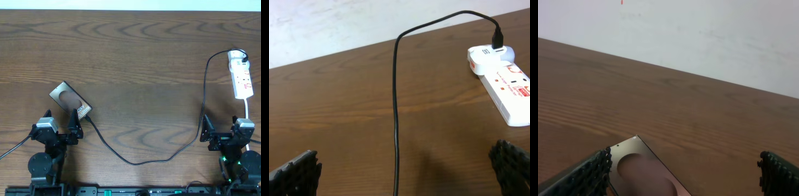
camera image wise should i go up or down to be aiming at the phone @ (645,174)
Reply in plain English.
In the camera picture, the jaws need to travel toward the phone @ (645,174) by going down.

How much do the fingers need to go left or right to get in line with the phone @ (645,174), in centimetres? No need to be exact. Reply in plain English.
Relative to the jaws, the side-to-side position of the phone @ (645,174) is 6 cm to the left.

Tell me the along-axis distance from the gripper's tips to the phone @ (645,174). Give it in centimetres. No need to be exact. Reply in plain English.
Along the tool axis, the phone @ (645,174) sits beyond the tool tip by 11 cm.

